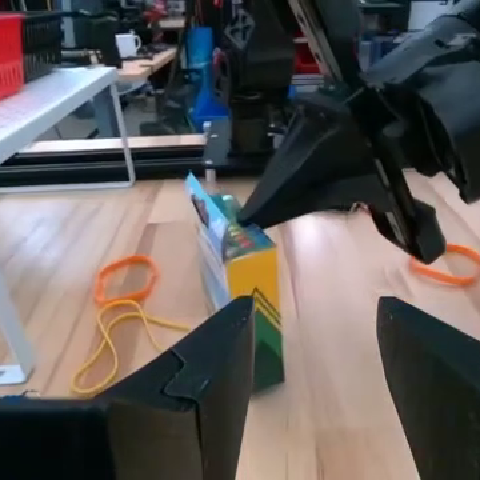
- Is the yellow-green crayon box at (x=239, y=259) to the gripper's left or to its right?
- Left, I think.
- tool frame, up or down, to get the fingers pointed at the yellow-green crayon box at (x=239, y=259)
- It's down.
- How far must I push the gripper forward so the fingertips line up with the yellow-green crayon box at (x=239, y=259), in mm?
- It's 94 mm.
